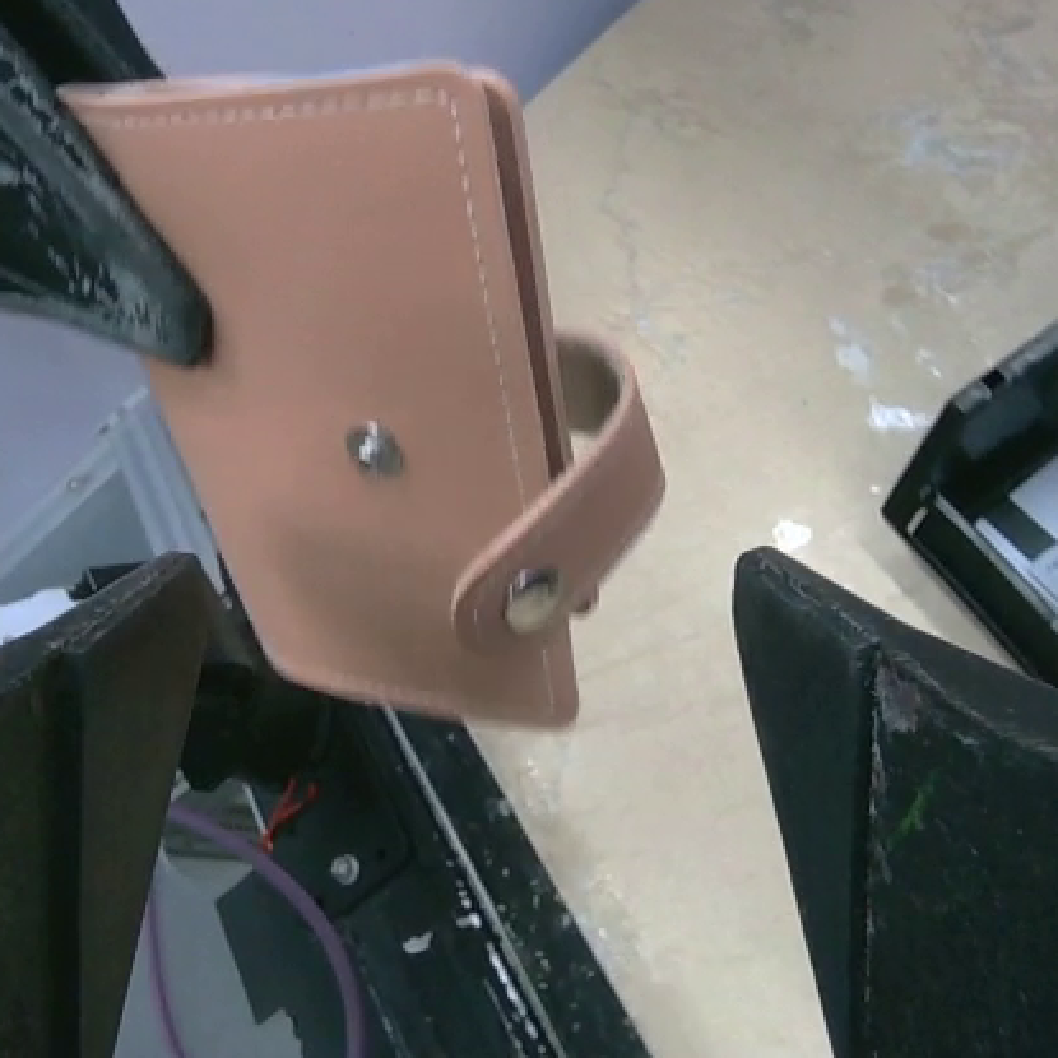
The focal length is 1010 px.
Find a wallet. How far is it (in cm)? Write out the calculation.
Position in the image: (424, 470)
Edges: (301, 81), (497, 720)
Size in pixels = sqrt((497 - 301)**2 + (720 - 81)**2) = 668 px
True size ~ 9.8 cm
Distance = focal length * true size / size in pixels = 1010 * 9.8 / 668 = 14.8 cm
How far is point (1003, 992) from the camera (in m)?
0.075
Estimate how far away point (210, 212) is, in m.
0.136
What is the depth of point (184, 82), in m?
0.135
